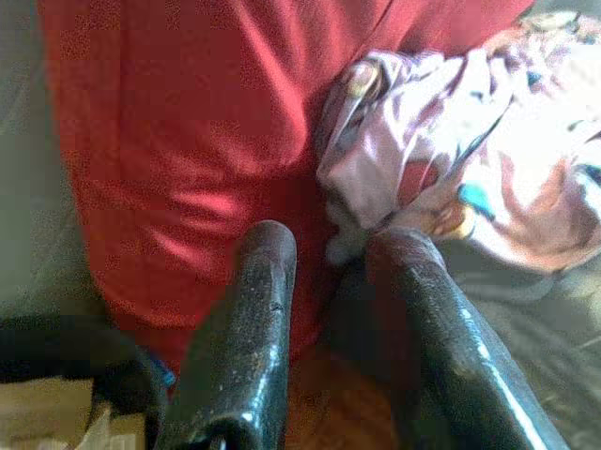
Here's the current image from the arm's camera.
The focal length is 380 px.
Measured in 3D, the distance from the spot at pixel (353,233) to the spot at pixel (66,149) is 0.335 m.
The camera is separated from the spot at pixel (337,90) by 0.425 m.
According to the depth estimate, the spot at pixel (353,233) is 0.499 m from the camera.
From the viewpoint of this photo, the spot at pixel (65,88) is 0.258 m away.
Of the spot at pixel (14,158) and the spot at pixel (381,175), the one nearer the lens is the spot at pixel (14,158).
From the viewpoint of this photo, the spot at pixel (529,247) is 0.408 m away.
